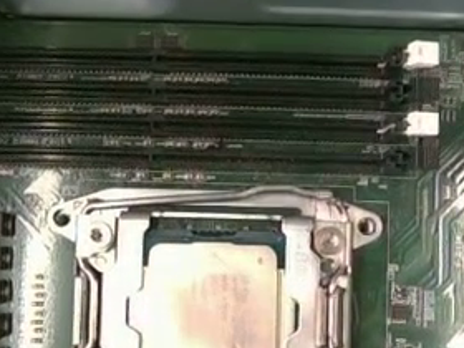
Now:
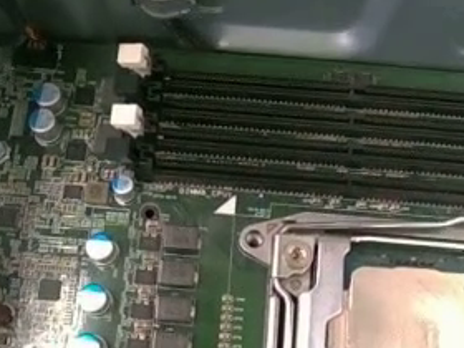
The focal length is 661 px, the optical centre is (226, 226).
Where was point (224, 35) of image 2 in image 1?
[25, 0]
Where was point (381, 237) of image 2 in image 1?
[182, 212]
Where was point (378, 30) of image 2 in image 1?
out of view
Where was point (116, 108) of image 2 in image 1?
out of view
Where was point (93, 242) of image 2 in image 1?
out of view
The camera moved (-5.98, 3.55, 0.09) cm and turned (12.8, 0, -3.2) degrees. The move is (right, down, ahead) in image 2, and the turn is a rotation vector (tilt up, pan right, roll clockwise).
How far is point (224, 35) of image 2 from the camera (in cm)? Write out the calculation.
Match in image 1: (25, 0)
Lens distortion: small
Corrected for the turn = (25, 0) rotated by (-12.8, 0, 3.2) degrees = (43, 145)
Parallax in x = 43 - 224 = -181 px
Pixels from centre = 43 - 226 = -183 px
Depth = (focal length * move right - pixels from centre * move ahead) / parallax = (661 * (-5.98) - (-183) * 0.09) / (-181) = (-3952.78 - (-16.47)) / (-181) = -3936.31 / (-181) = 21.7 cm
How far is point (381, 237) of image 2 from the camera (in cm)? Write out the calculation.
Match in image 1: (182, 212)
Lens distortion: small
Corrected for the turn = (182, 212) rotated by (-12.8, 0, 3.2) degrees = (178, 359)
Parallax in x = 178 - 381 = -203 px
Pixels from centre = 178 - 226 = -48 px
Depth = (focal length * move right - pixels from centre * move ahead) / parallax = (661 * (-5.98) - (-48) * 0.09) / (-203) = (-3952.78 - (-4.32)) / (-203) = -3948.46 / (-203) = 19.5 cm
